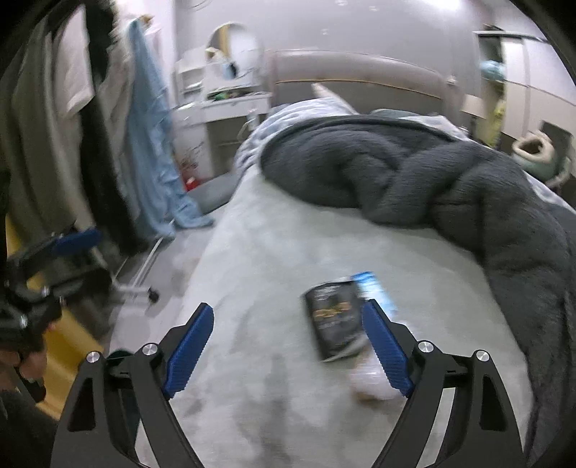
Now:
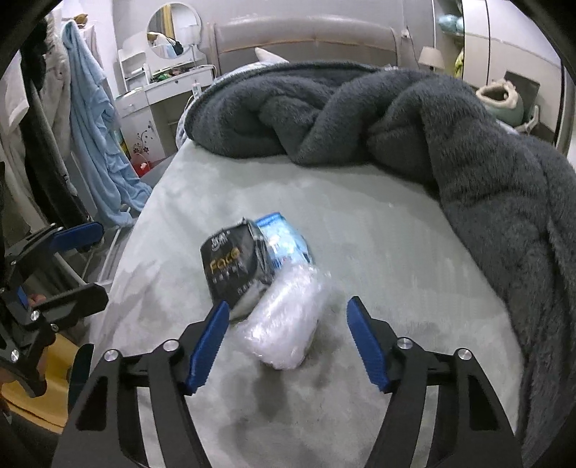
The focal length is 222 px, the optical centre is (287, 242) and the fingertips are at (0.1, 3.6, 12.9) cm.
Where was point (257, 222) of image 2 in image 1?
[353, 278]
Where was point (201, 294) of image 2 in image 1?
[299, 335]
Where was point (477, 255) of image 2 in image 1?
[510, 318]
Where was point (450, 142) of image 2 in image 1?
[503, 222]
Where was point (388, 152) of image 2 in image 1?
[450, 222]
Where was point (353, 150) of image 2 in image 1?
[421, 215]
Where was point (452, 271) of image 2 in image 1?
[490, 330]
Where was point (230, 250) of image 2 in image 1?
[335, 303]
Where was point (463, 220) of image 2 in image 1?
[502, 288]
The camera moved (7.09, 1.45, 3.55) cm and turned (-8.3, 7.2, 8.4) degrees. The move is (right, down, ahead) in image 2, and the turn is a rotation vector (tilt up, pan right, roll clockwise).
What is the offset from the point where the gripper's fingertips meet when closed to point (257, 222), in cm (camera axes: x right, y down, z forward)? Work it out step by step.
Same point in image 1: (353, 278)
Lens distortion: small
With the camera's turn undone = (353, 278) rotated by (8.3, -7.2, -8.4) degrees = (325, 237)
Disparity in x = 325 − 257 = 68 px
Pixels from centre = 325 − 287 = 38 px
Depth = (focal length × move right − pixels from centre × move ahead) ÷ disparity = (222 × 7.09 − 38 × 3.55) ÷ 68 = (1573.98 − 134.9) ÷ 68 = 1439.08 ÷ 68 = 21.2 cm
Right of the camera = (x − centre x) × depth ÷ focal length = (257 − 287) × 21.2 ÷ 222 = -2.9 cm
Down from the camera = (y − centre y) × depth ÷ focal length = (222 − 242) × 21.2 ÷ 222 = -1.9 cm
Offset = (right, down, depth) − fingertips = (-2.9, -1.9, 21.2) − (0.1, 3.6, 12.9) = (-3.0, -5.5, 8.3) cm
If I closed now, would that point be between the fingertips? no
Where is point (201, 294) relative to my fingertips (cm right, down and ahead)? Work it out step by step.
Same point in image 1: (299, 335)
Lens distortion: too large to triangulate
Depth by eye ≈ 17.5 cm
Right of the camera ≈ -7.3 cm
Down from the camera ≈ 4.4 cm
Offset = (right, down, depth) − fingertips = (-7.3, 4.4, 17.5) − (0.1, 3.6, 12.9) = (-7.4, 0.8, 4.6) cm
If I closed now, would that point be between the fingertips? no
